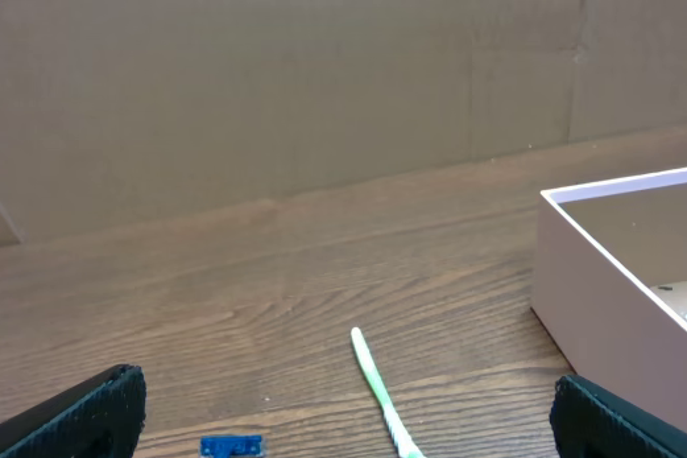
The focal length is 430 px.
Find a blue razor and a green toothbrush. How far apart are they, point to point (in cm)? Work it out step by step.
Blue razor: at (234, 450), depth ≈ 26.3 cm
Green toothbrush: at (385, 401), depth ≈ 28.2 cm
Gap in the image plane ≈ 9.8 cm
Depth gap = 28.2 − 26.3 = 1.9 cm
Total distance = √(gap in the image plane² + depth gap²) = √(9.8² + 1.9²) = 10.0 cm
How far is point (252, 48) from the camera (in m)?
0.51
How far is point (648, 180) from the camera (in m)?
0.29
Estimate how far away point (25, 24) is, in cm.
47.1
